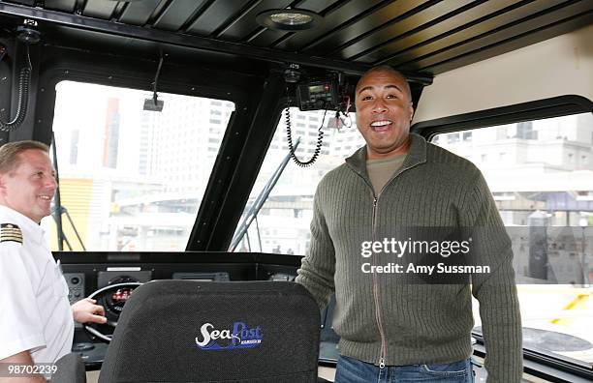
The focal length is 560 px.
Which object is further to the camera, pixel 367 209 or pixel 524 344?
pixel 524 344

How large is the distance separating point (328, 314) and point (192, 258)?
0.90 m

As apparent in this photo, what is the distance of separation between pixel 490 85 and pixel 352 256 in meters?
1.77

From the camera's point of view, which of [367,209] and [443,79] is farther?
[443,79]

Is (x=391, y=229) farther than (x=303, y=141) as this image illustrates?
No

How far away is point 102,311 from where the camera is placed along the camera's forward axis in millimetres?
2766

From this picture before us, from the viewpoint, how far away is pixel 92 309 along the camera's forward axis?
2.73 m

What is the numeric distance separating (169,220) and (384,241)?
227 cm

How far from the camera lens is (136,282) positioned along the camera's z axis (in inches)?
124

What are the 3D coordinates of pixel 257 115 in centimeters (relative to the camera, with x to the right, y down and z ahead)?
(-25, -48, 353)

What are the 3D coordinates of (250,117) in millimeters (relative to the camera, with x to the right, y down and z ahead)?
(-292, -470, 3578)

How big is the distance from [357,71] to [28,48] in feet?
5.79

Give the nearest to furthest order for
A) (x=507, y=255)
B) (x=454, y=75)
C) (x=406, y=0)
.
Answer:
(x=507, y=255)
(x=406, y=0)
(x=454, y=75)

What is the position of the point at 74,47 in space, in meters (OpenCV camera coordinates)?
(-1.19, -0.77, 3.02)

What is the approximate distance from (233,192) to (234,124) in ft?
1.54

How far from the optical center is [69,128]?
10.7ft

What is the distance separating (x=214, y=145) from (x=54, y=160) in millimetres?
961

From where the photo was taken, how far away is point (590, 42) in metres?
2.59

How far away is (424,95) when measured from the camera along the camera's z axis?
3646 mm

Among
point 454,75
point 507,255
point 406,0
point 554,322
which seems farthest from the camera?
point 454,75

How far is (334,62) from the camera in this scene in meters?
3.24

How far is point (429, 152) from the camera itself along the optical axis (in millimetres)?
1872

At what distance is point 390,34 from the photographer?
280 cm
